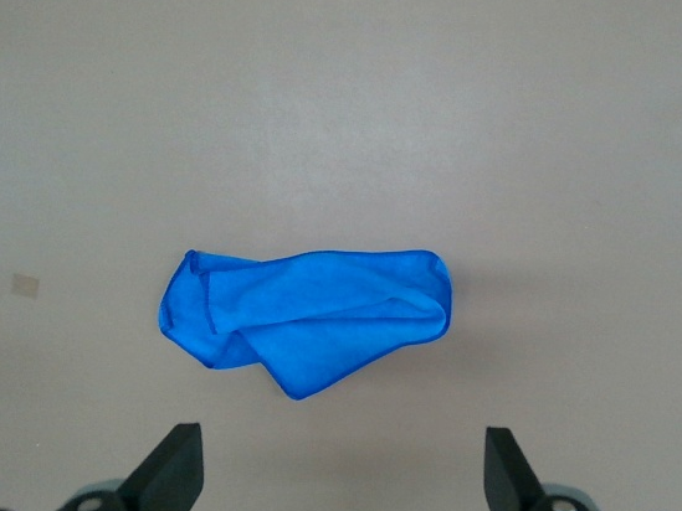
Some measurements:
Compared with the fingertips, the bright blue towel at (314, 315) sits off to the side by 5.8 cm to the left.
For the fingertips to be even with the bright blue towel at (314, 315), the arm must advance 37.4 cm.
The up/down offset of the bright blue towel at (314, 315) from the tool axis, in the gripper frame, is 4.4 cm down.
